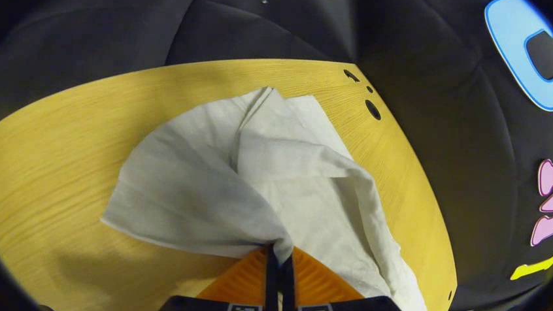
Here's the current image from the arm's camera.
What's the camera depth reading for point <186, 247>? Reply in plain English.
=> Roughly 0.102 m from the viewpoint.
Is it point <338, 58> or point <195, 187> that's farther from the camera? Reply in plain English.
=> Point <338, 58> is more distant.
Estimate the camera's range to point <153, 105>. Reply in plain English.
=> It's roughly 0.127 m from the lens.
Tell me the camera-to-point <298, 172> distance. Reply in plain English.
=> Looks like 0.171 m.
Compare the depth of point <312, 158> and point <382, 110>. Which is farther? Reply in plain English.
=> The more distant is point <382, 110>.
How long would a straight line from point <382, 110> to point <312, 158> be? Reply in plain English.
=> About 0.393 m, straight-line.
